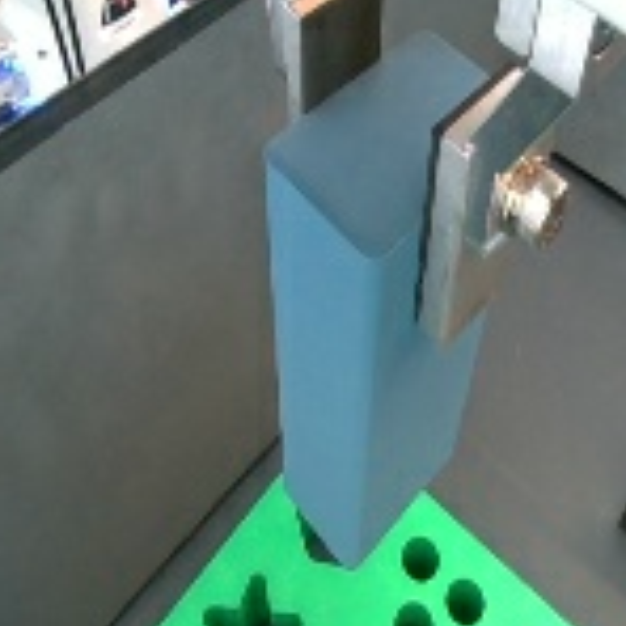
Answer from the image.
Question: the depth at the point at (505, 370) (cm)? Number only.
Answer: 51.0

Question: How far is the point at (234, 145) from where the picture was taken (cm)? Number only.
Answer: 47.3

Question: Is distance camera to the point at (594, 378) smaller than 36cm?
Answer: No.

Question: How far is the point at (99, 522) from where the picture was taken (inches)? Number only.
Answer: 16.3

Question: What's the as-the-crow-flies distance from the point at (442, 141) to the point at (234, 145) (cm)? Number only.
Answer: 37.4

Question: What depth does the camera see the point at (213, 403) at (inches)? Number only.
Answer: 18.0

